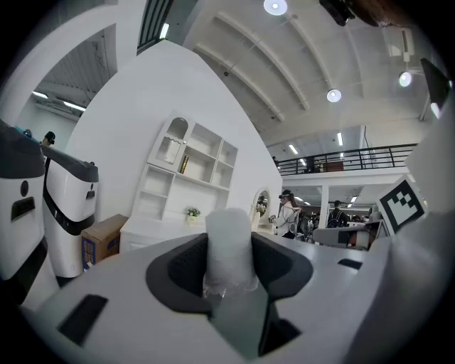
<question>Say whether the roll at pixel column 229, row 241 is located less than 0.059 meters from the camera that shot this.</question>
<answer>no</answer>
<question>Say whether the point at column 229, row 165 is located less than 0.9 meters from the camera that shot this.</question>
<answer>no</answer>
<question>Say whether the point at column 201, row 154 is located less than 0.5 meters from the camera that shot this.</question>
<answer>no</answer>
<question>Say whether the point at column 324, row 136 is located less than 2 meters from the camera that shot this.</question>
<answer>no</answer>
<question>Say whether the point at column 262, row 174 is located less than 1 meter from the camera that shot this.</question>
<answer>no</answer>
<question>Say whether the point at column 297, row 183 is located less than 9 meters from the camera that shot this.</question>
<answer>yes</answer>
